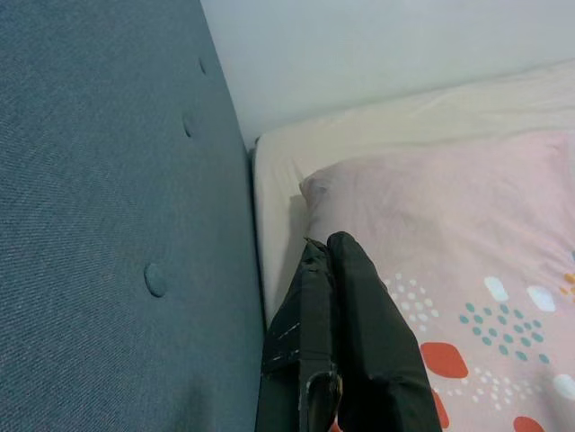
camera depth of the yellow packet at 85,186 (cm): Not in view
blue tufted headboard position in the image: 109,224
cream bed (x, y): 377,131
